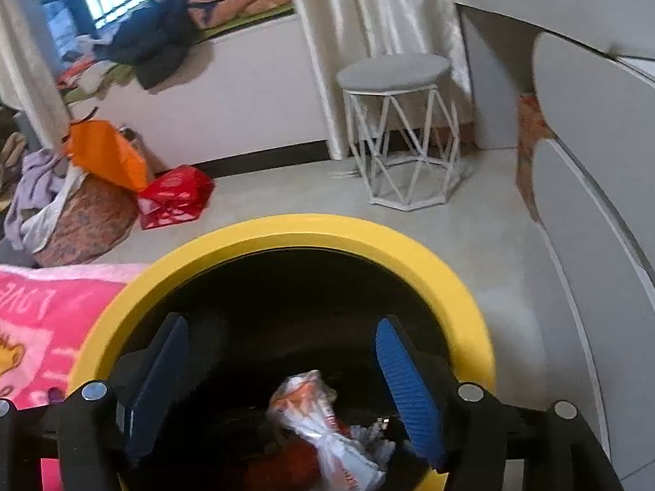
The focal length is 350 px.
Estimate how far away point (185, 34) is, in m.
1.221
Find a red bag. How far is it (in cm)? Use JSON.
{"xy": [177, 196], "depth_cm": 150.0}
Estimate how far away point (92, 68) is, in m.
1.493
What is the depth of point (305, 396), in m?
0.347
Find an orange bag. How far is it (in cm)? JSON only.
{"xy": [98, 147], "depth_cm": 139.2}
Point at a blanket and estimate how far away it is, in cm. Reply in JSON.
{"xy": [21, 323], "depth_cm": 34.8}
